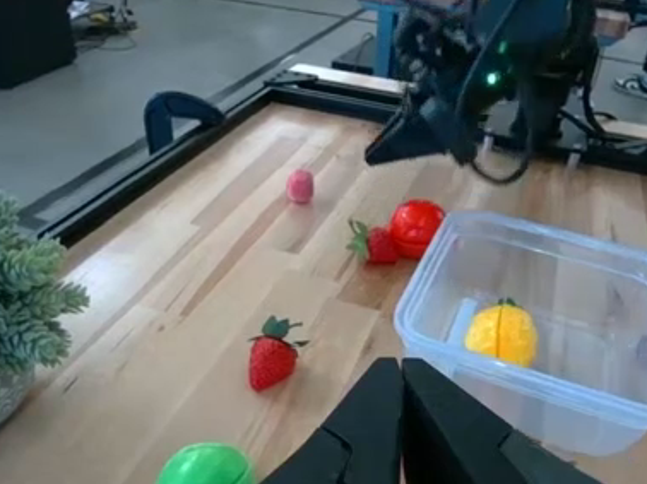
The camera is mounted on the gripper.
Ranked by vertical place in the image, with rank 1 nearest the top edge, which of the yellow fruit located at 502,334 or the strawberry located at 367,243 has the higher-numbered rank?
The yellow fruit

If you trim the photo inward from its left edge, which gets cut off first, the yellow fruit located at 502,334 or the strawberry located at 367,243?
The strawberry

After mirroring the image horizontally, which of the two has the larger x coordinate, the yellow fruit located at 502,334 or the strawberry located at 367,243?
The strawberry

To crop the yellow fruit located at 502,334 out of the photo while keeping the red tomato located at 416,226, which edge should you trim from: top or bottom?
Bottom

